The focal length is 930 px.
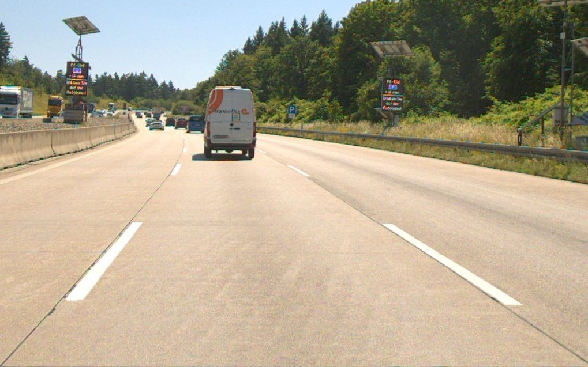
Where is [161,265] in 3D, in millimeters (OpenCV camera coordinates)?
(-1401, 829, 9874)

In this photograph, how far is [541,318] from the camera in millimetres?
7542

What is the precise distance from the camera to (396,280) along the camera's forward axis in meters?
9.09

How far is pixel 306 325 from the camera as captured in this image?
23.6 feet

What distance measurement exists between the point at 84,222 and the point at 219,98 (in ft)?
68.3

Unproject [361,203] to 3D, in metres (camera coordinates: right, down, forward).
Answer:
(1.25, 0.34, 17.54)

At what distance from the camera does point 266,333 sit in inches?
268

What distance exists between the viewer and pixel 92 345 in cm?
638

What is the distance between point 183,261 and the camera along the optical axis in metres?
10.1

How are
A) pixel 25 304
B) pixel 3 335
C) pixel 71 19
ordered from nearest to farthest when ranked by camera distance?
1. pixel 3 335
2. pixel 25 304
3. pixel 71 19

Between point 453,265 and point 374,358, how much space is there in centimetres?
402

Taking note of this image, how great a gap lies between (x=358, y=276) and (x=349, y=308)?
1.61 meters

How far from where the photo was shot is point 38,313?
7.51 m

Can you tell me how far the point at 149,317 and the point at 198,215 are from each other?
7.96 meters

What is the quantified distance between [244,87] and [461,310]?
30873mm

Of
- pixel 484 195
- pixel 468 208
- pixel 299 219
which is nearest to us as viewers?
pixel 299 219

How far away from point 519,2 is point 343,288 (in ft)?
226

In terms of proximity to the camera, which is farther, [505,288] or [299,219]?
[299,219]

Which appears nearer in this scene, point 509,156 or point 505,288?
point 505,288

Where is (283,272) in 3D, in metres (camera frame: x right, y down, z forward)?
(-0.11, 0.85, 9.46)

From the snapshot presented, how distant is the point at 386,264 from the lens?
10.2 m

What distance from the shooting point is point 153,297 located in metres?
7.98
